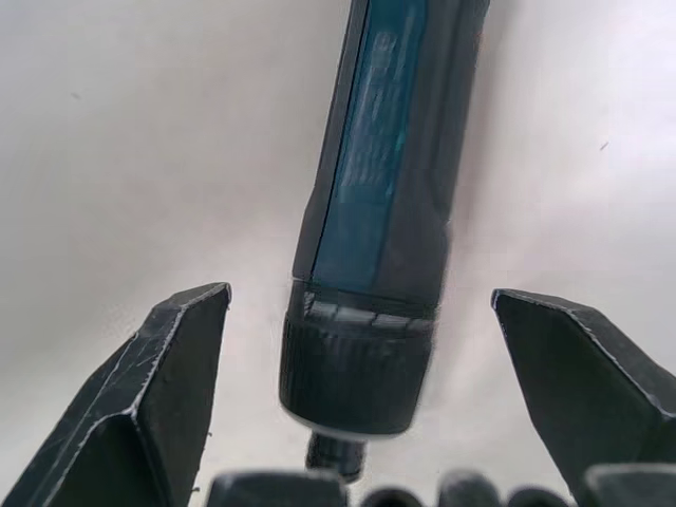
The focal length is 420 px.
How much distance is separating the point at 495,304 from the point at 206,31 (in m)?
0.12

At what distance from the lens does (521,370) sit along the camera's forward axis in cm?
9.3

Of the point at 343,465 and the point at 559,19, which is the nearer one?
the point at 343,465

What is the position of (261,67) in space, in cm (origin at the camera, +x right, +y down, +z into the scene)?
(-2.5, -5.9, 12.8)

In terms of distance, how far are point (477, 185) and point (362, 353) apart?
62 mm

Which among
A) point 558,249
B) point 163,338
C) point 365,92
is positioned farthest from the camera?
point 558,249

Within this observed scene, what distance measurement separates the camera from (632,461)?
62 millimetres

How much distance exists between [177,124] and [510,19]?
0.11m

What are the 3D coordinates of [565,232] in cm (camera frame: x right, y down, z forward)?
(6.3, -0.6, 11.6)

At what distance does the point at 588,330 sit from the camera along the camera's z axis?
0.237ft

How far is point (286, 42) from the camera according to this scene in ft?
0.42

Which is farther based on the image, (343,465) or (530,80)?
(530,80)

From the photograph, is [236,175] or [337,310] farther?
[236,175]

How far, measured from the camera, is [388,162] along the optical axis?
0.09 metres

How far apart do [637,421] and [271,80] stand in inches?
4.82

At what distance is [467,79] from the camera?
0.10 meters

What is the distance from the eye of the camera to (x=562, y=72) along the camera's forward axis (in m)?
0.12

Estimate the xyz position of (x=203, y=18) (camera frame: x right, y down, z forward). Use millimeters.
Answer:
(-45, -78, 133)

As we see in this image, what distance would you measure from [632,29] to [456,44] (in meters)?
0.06

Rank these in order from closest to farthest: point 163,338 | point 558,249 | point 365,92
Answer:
1. point 163,338
2. point 365,92
3. point 558,249

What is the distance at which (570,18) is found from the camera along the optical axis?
11.8 cm

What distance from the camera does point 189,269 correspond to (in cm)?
12.9

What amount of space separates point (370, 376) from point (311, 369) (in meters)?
0.01
